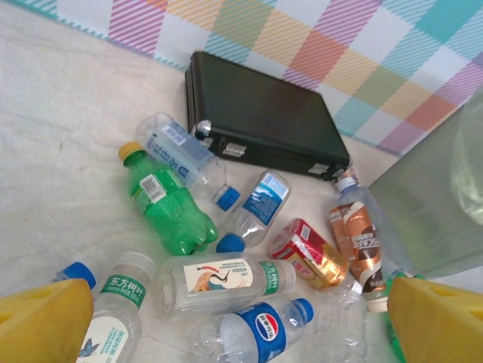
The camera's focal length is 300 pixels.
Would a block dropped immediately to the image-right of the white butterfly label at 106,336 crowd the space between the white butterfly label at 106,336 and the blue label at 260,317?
yes
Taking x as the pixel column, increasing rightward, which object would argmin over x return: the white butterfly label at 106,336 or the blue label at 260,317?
the white butterfly label
